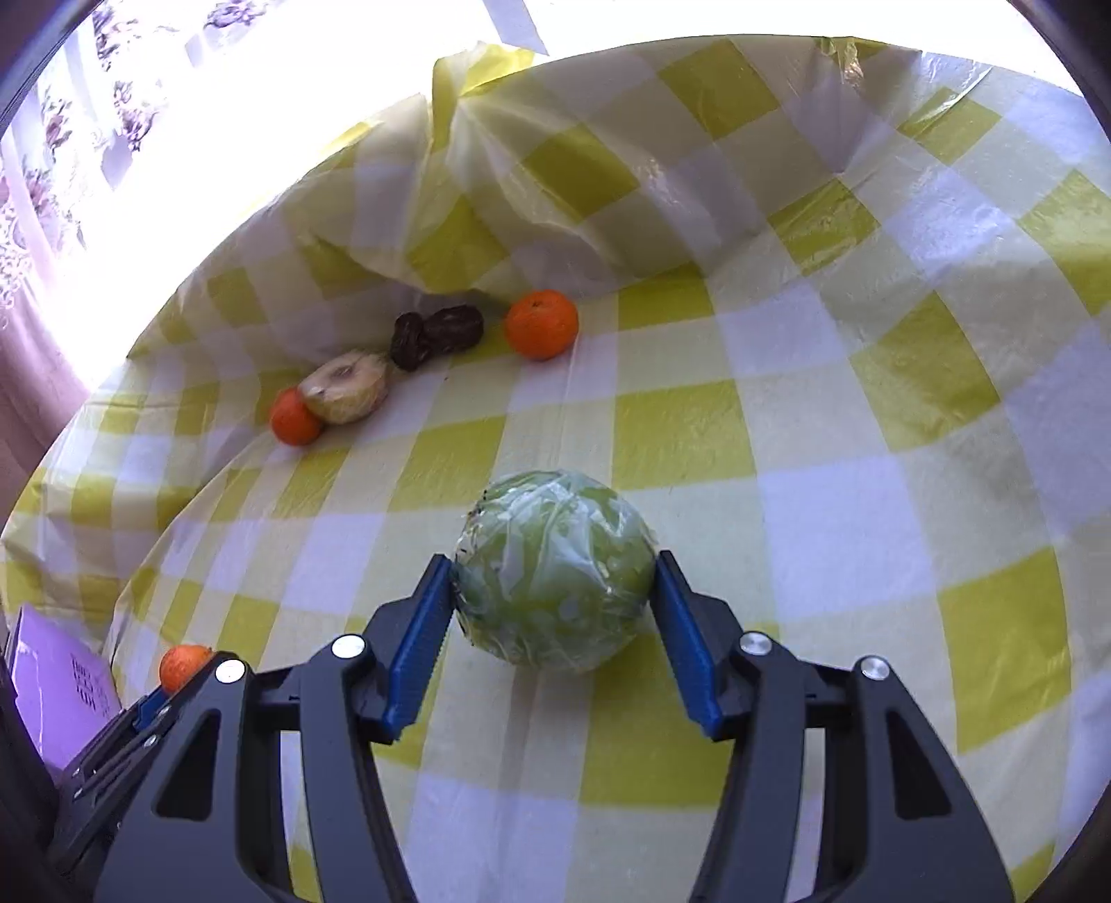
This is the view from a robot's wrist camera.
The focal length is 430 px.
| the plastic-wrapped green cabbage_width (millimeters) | 52 |
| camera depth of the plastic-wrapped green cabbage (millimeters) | 98 |
